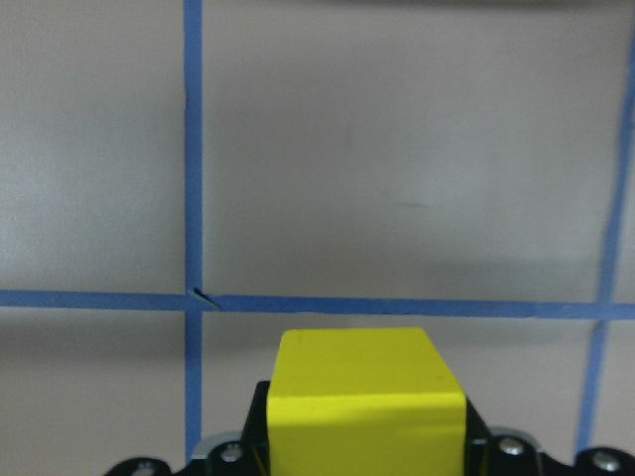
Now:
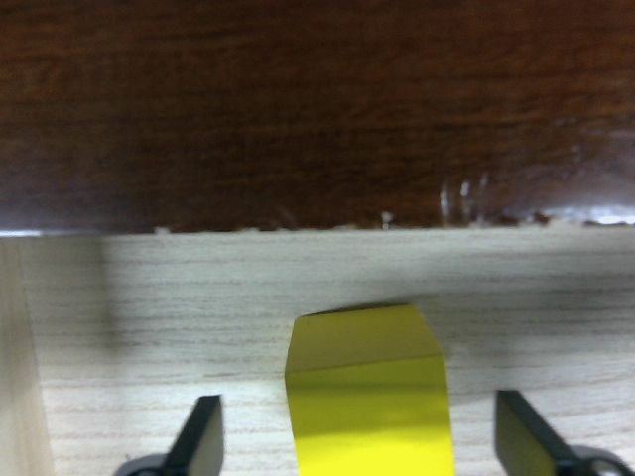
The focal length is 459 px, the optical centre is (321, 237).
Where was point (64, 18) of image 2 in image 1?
out of view
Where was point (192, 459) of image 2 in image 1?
on the gripper
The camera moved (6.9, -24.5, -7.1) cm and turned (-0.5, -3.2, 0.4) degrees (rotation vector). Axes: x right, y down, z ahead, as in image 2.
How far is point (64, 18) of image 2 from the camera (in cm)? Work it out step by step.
Same point in image 1: out of view, so can't triangulate
Depth by eye: about 7.4 cm
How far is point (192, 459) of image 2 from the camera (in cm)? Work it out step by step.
Same point in image 1: it moves with the camera, so can't triangulate
Depth by eye: about 11.4 cm
